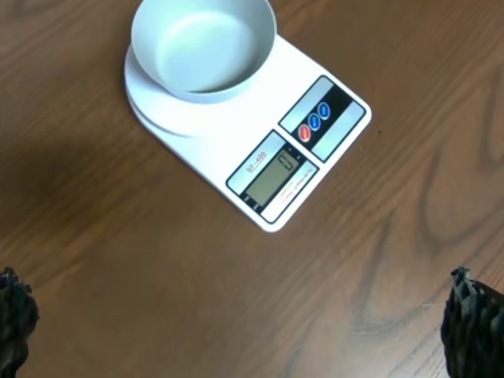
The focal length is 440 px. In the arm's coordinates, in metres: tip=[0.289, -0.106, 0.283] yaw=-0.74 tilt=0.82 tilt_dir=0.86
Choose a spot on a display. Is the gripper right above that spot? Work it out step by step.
Display: pixel (281, 168)
Spot straight below the gripper: (248, 312)
Error right in the image ≈ 0.029 m
Error up in the image ≈ 0.120 m
Image right, in the arm's axes = (cos(yaw), sin(yaw)) = (cos(-0.74), sin(-0.74)) = (0.738, -0.674)
Image up, in the arm's axes = (-sin(yaw), cos(yaw)) = (0.674, 0.738)
Move = error right × image right + error up × image up = 0.029 × (0.738, -0.674) + 0.120 × (0.674, 0.738) = (0.102, 0.069) m
Target = tip + move = (0.289, -0.106) + (0.102, 0.069) = (0.391, -0.037) m
Distance to move = √(0.102² + 0.069²) = 0.123 m
Lined up (within 0.02 m)? 0.123 ≥ 0.02, so no
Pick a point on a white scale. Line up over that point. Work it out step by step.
White scale: pixel (262, 141)
Spot straight below the gripper: (248, 312)
Error right in the image ≈ 0.013 m
Error up in the image ≈ 0.143 m
Image right, in the arm's axes = (cos(yaw), sin(yaw)) = (cos(-0.74), sin(-0.74)) = (0.738, -0.674)
Image up, in the arm's axes = (-sin(yaw), cos(yaw)) = (0.674, 0.738)
Move = error right × image right + error up × image up = 0.013 × (0.738, -0.674) + 0.143 × (0.674, 0.738) = (0.106, 0.097) m
Target = tip + move = (0.289, -0.106) + (0.106, 0.097) = (0.395, -0.009) m
Distance to move = √(0.106² + 0.097²) = 0.144 m
Lined up to begin with (within 0.02 m)? 0.144 ≥ 0.02, so no
